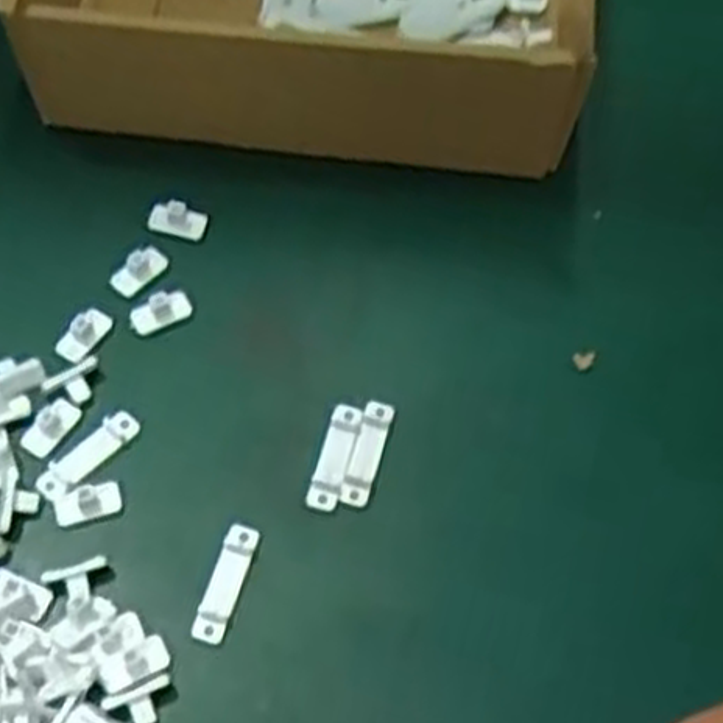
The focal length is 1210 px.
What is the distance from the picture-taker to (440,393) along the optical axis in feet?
1.35

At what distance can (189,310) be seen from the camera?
420 millimetres

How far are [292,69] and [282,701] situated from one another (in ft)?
0.67

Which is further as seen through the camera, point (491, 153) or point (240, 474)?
point (491, 153)

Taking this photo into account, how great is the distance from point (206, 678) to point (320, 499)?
6.5 cm

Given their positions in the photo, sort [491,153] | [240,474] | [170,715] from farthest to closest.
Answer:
[491,153], [240,474], [170,715]

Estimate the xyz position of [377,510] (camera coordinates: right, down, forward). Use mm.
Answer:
(5, 48, 393)

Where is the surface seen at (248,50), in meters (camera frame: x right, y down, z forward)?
(-0.038, -0.104, 0.402)

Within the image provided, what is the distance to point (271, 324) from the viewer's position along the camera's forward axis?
1.388 feet

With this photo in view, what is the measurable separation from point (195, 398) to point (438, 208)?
0.12 m

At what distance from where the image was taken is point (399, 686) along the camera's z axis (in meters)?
0.37

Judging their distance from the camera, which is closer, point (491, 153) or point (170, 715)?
point (170, 715)

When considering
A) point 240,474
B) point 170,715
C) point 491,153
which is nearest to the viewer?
point 170,715

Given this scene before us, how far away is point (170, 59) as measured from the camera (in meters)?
0.41

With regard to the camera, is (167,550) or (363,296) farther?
(363,296)

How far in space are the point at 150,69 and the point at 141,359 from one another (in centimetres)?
10.0

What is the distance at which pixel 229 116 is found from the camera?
435mm

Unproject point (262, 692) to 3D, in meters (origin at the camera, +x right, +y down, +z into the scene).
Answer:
(-0.029, 0.097, 0.365)

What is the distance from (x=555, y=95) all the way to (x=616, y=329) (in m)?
0.09

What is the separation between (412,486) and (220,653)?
0.265ft

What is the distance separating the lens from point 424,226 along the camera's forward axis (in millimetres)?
448

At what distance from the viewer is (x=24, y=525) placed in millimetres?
382

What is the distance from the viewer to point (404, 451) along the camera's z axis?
40.3 cm
